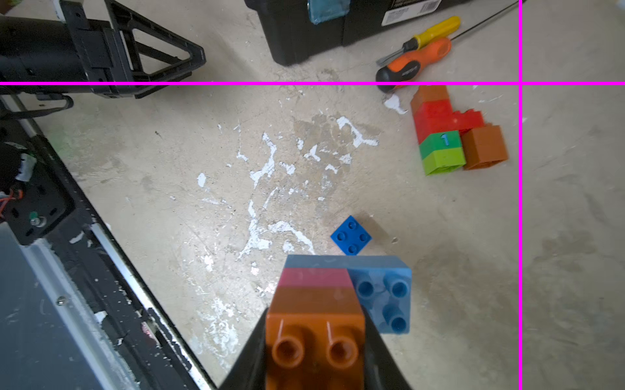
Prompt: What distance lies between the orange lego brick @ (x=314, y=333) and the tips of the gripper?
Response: 3 cm

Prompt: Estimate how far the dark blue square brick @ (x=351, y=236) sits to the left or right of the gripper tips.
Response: Right 4 cm

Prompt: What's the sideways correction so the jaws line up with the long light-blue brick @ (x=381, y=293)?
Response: Right 3 cm

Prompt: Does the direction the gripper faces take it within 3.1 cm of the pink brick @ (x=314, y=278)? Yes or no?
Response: Yes

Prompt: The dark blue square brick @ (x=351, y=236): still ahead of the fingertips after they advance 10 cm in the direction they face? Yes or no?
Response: Yes

